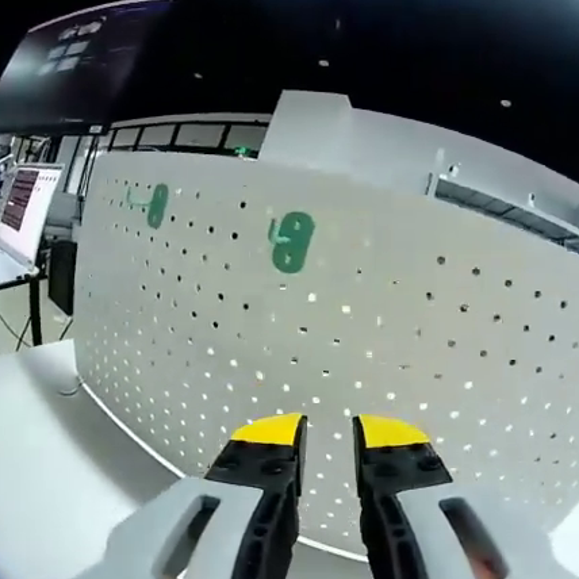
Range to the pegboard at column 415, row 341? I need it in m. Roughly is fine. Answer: About 0.19 metres.
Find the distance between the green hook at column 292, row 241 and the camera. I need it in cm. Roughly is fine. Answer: About 21 centimetres.
